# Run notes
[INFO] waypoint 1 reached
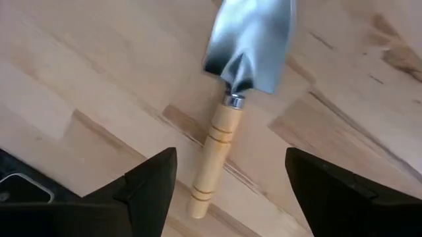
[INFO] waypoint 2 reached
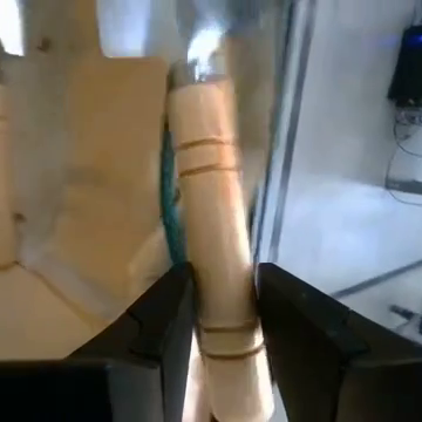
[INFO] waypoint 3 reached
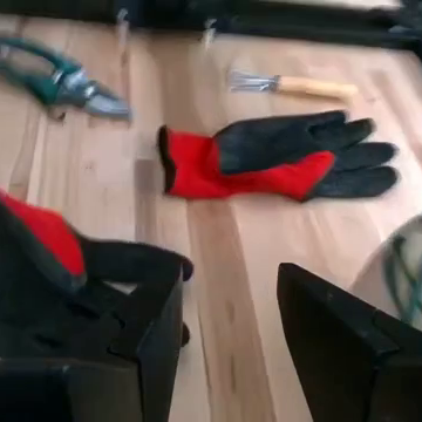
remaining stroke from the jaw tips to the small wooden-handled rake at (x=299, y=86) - 37.9 centimetres.
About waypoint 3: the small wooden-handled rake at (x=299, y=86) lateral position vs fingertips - Right: 10.7 centimetres.
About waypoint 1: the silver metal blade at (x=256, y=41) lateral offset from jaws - Right: 1.3 centimetres.
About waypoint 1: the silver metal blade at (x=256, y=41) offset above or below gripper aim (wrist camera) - Up: 5.5 centimetres.
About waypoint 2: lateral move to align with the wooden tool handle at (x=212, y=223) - Left: 0.6 centimetres.
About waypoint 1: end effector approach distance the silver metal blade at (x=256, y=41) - 3.4 centimetres.
